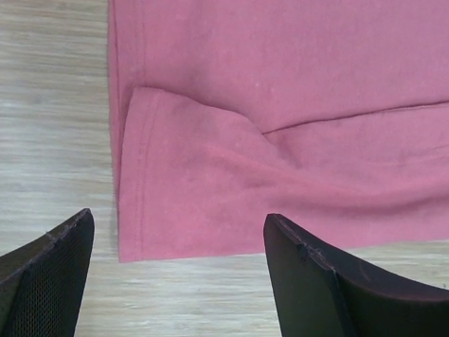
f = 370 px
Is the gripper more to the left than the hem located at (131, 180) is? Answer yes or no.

No.

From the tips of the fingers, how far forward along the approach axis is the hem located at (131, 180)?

Approximately 10.2 centimetres.

